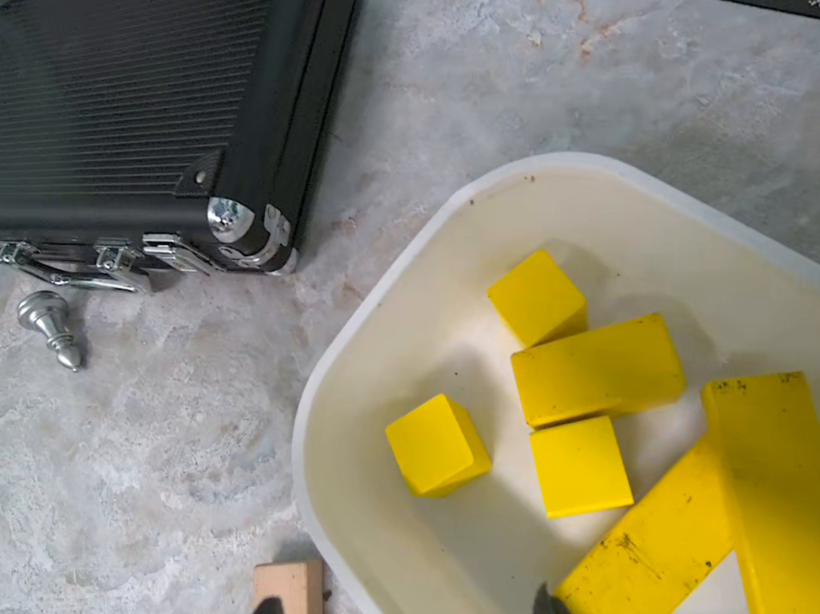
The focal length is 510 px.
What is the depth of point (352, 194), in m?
0.298
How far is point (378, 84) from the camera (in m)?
0.316
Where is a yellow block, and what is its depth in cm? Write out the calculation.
Position in the image: (612, 371)
Opposite edges: (588, 332), (609, 414)
Span in the image = √((609 − 588)² + (414 − 332)²) = 85 px
True span ≈ 3.0 cm
Depth = focal length × true span ÷ span in the image = 510 × 3.0 ÷ 85 = 18.0 cm
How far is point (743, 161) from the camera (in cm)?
22.5
